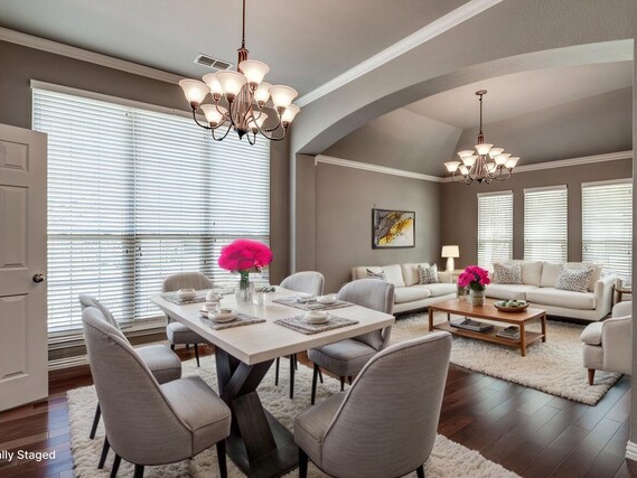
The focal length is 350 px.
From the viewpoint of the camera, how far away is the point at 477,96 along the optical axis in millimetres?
4778

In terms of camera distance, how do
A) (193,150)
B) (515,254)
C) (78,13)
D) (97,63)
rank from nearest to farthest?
(78,13) < (97,63) < (193,150) < (515,254)

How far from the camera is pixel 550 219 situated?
627cm

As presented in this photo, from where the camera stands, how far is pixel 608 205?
5657mm

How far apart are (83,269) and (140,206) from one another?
0.82 meters

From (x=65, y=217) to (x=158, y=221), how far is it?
2.73 feet

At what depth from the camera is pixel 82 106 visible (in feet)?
10.8

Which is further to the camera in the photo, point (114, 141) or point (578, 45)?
point (114, 141)

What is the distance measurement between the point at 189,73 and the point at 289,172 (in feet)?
5.50

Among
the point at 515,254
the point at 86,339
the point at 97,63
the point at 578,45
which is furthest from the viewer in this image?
the point at 515,254

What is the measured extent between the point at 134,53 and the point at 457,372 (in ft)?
14.3

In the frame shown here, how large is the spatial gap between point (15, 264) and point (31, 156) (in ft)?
2.80

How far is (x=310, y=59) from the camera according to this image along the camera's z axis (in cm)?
342

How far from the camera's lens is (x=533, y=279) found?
238 inches

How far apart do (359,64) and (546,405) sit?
340 centimetres

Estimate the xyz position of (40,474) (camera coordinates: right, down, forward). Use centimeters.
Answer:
(-152, 129, 187)

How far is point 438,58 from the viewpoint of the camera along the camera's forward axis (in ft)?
9.33

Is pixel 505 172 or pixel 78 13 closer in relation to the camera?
pixel 78 13

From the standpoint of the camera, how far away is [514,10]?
241 cm

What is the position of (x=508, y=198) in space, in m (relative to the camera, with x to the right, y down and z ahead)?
(3.68, -0.78, 6.79)

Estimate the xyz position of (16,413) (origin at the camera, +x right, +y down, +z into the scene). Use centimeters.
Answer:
(-224, 129, 252)

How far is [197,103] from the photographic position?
2.36 metres

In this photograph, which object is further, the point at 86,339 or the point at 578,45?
the point at 578,45
